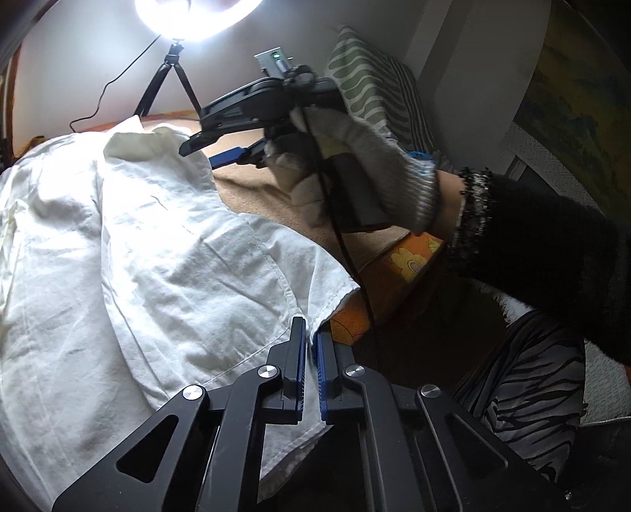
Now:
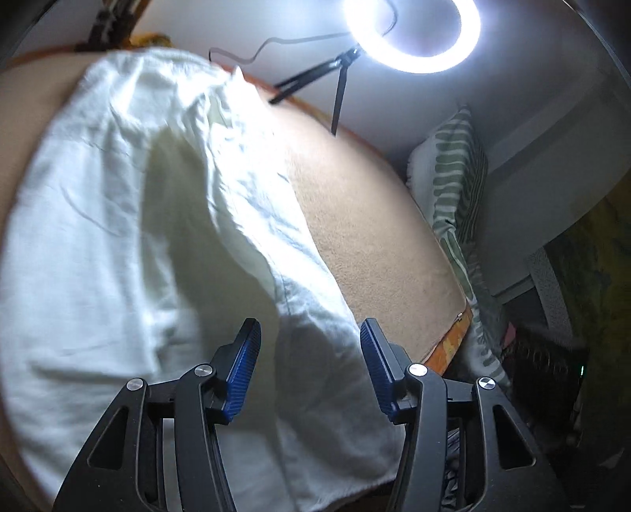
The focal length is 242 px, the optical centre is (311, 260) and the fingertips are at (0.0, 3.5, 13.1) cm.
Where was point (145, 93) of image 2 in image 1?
[16, 190]
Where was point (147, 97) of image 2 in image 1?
[17, 192]
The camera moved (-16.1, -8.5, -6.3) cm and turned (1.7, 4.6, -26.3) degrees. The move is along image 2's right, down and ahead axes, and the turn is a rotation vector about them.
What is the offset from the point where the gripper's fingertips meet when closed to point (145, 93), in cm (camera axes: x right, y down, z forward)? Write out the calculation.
In image 1: (16, 190)
Lens distortion: too large to triangulate
Depth by eye ≈ 14.1 cm
Right of the camera ≈ -15.2 cm
Down from the camera ≈ -15.3 cm
From the fingertips = (right, down, depth) - fingertips = (-15.2, -15.3, 14.1) - (0.0, 3.5, 13.1) = (-15.2, -18.8, 1.0) cm
Would the fingertips close on that exact spot? no
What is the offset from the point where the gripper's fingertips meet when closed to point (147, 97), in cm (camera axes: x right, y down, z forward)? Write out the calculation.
In image 1: (17, 192)
Lens distortion: too large to triangulate
Depth by eye ≈ 14.3 cm
Right of the camera ≈ -14.9 cm
Down from the camera ≈ -14.8 cm
From the fingertips = (right, down, depth) - fingertips = (-14.9, -14.8, 14.3) - (0.0, 3.5, 13.1) = (-14.9, -18.3, 1.2) cm
Would the fingertips close on that exact spot? no
